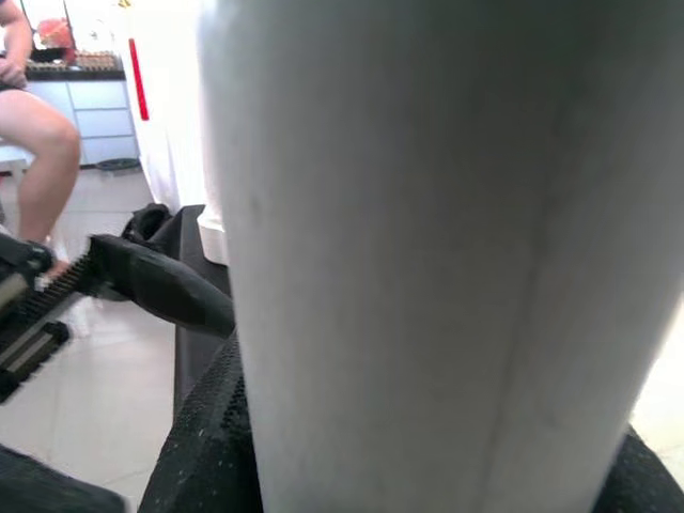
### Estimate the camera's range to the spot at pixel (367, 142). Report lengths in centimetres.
4.3 cm from the camera.

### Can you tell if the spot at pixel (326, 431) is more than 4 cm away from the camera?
yes

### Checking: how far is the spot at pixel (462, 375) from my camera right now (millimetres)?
50 mm.

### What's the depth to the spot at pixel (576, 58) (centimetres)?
Maybe 3.8 cm.

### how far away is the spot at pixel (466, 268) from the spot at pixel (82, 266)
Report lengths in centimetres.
Somewhere around 18.4 cm.

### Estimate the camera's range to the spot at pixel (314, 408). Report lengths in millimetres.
I'd say 56 mm.

